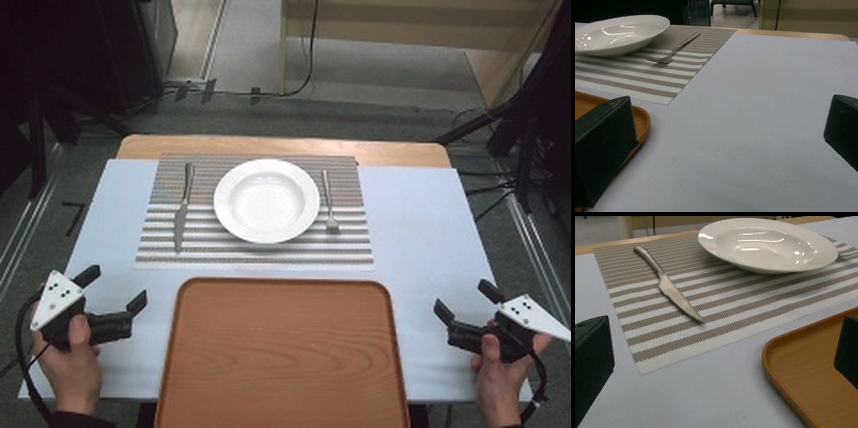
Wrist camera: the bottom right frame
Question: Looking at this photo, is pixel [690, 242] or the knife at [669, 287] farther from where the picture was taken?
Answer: Pixel [690, 242].

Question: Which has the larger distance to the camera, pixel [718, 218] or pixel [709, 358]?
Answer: Pixel [718, 218].

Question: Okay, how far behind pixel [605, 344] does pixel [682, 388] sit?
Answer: 10.1 cm.

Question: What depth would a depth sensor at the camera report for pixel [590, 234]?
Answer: 227.0 cm.

